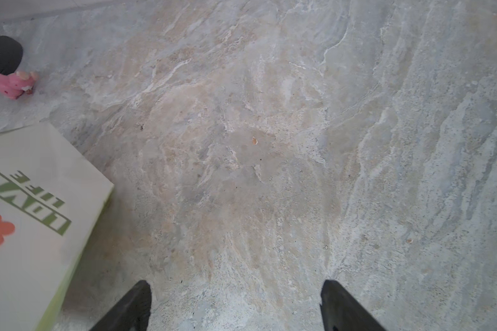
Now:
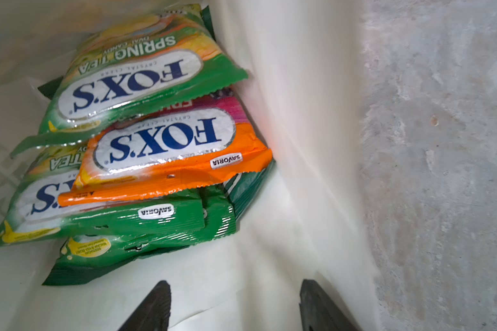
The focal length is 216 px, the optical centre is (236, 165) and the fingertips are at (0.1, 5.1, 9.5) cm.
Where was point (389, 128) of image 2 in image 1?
[225, 159]
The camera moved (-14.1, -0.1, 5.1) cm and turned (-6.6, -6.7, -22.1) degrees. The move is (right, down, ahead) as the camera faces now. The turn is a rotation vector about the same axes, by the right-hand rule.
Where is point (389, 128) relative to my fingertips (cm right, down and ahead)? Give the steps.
In image 1: (225, 159)
Lens distortion: small
Without the rotation = (225, 159) rotated by (6.6, 6.7, 22.1) degrees = (258, 136)
Parallax in x = 258 - 389 = -131 px
Pixels from centre = 258 - 236 = 22 px
Depth = (focal length × move right - pixels from centre × move ahead) / parallax = (216 × (-14.1) - 22 × 5.1) / (-131) = (-3045.6 - 112.2) / (-131) = -3157.8 / (-131) = 24.1 cm
Right of the camera ≈ 17.1 cm
Down from the camera ≈ -3.8 cm
From the fingertips = (right, down, depth) - fingertips = (17.1, -3.8, 24.1) - (0.1, 5.1, 9.5) = (17.0, -8.9, 14.6) cm
Between the fingers? no
